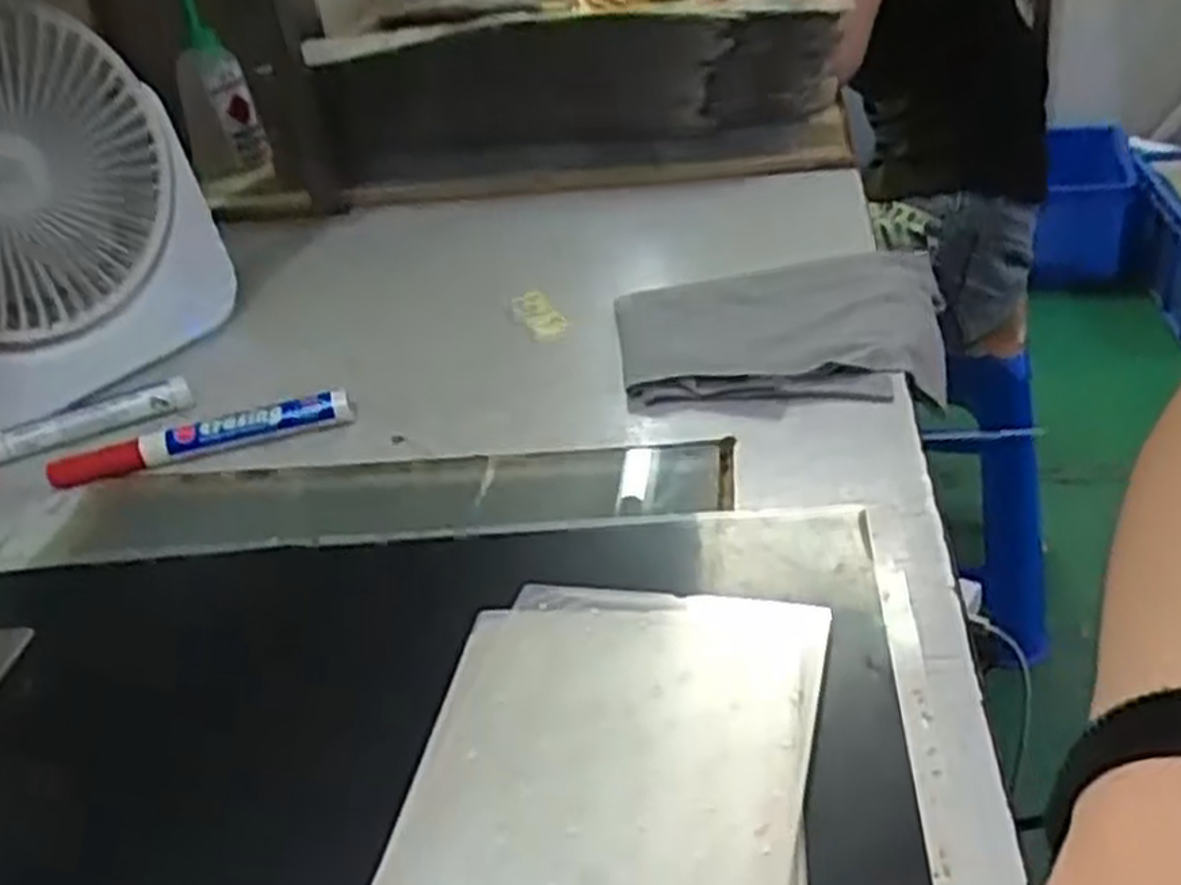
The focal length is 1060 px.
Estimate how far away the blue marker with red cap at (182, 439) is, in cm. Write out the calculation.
Opposite edges: (46, 476), (350, 404)
Physical size ≈ 15.0 cm
Apparent size = sqrt((350 - 46)^2 + (476 - 404)^2) = 312 px
Distance = focal length * physical size / apparent size = 1060 * 15.0 / 312 = 51.0 cm
